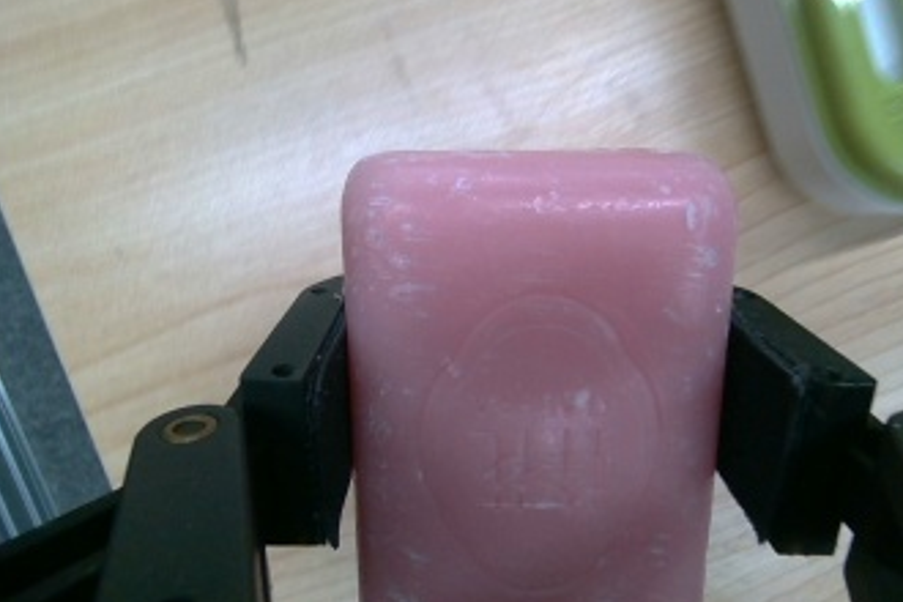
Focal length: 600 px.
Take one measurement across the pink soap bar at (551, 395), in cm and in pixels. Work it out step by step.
Actual size ≈ 4.8 cm
Opposite edges: (354, 395), (718, 395)
Apparent size = 718 - 354 = 364 px
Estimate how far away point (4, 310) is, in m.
0.833
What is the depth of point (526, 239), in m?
0.072
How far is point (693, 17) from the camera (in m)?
0.137
